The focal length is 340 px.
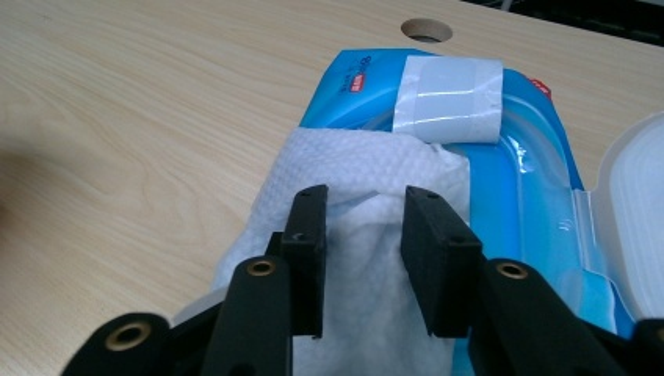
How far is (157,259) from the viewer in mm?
173

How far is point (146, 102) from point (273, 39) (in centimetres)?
12.7

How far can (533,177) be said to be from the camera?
11.5cm

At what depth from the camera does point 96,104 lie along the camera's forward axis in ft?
0.820

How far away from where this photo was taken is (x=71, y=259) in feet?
0.565

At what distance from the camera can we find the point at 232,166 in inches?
8.39

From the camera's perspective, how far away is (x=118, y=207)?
0.193 m

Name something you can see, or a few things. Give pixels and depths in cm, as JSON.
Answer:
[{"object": "white wipe", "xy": [368, 195], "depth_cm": 10.3}]

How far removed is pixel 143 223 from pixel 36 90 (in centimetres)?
17.2

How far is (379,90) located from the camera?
143 millimetres

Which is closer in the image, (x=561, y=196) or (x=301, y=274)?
(x=301, y=274)

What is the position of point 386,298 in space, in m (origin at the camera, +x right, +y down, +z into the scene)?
(0.015, 0.030, 0.093)

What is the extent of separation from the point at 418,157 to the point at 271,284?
66mm

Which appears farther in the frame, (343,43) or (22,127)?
(343,43)

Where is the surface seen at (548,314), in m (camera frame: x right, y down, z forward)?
(0.036, 0.021, 0.055)

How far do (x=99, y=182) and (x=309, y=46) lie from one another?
0.660 ft

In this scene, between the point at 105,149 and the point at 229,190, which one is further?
the point at 105,149

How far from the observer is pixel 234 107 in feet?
0.820
